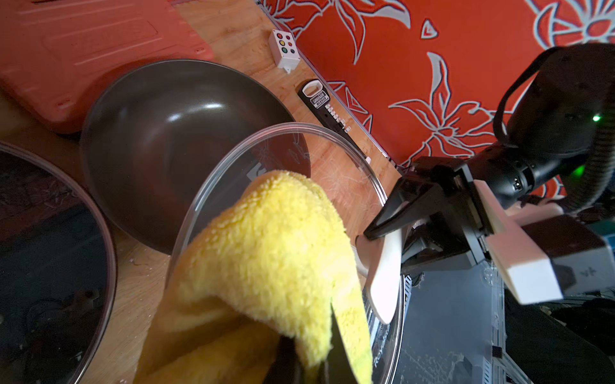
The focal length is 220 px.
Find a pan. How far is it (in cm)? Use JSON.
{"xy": [173, 132], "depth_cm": 35.9}
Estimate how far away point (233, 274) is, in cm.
7.1
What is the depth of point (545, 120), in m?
0.182
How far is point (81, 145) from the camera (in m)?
0.243
